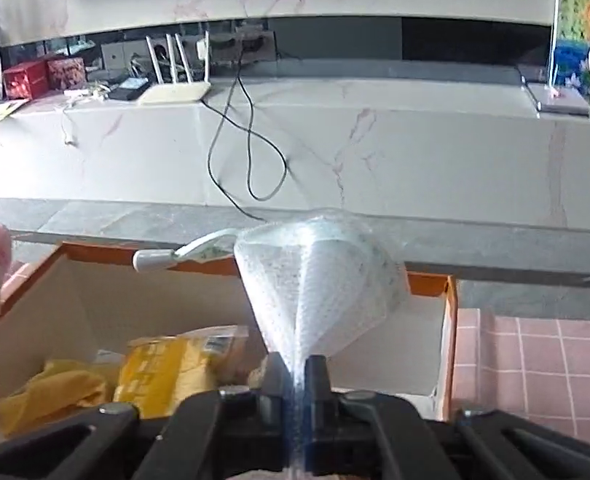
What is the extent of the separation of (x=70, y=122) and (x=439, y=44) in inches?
42.83

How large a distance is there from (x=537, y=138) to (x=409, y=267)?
0.45m

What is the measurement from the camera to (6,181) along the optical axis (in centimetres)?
168.2

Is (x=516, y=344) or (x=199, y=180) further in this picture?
(x=199, y=180)

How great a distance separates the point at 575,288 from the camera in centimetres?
111.8

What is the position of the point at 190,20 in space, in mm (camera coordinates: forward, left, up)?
(1530, 315, 661)

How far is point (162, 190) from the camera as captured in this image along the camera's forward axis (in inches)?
61.07

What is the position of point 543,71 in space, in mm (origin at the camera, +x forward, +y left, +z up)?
(1381, -701, 477)

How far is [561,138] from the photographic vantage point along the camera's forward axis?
1200 mm

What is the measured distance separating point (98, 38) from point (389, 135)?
3.316ft

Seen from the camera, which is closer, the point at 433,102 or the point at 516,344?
the point at 516,344

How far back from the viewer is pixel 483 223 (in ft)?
4.49

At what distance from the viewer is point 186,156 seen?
4.829ft

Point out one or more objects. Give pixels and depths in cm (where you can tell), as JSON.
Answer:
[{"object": "yellow packet", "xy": [162, 368], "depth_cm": 32.3}, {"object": "box", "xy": [443, 332]}, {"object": "yellow cloth", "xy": [53, 390], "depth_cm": 32.6}, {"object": "white TV bench", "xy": [308, 143], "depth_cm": 137.5}]

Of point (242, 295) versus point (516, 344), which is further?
point (516, 344)

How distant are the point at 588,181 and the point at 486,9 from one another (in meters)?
0.53

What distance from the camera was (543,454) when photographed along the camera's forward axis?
74 mm

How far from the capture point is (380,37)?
1442mm
